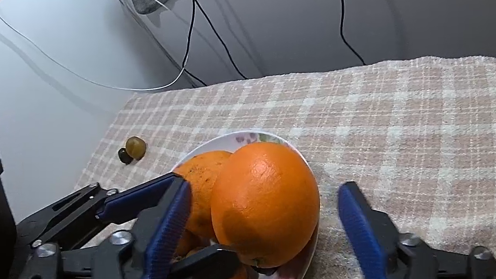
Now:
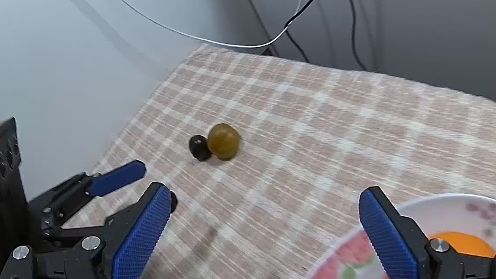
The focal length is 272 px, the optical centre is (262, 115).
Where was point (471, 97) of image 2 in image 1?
[282, 76]
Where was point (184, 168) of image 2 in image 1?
[118, 171]
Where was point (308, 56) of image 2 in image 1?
hidden
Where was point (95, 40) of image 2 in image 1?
[58, 102]
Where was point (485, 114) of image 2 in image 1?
[286, 84]
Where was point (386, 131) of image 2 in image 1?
[219, 116]
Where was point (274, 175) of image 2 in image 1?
[159, 159]
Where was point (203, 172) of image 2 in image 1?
[128, 170]
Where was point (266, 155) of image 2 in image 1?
[157, 149]
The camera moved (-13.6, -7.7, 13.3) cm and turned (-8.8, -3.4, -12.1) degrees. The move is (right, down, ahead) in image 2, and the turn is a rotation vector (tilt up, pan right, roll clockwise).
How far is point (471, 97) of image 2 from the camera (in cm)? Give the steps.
In image 1: (282, 76)
Lens distortion: too large to triangulate
Depth by eye ~ 19.9 cm
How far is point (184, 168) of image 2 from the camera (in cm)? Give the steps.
In image 1: (118, 171)
Lens distortion: too large to triangulate
Depth by eye ~ 28.5 cm
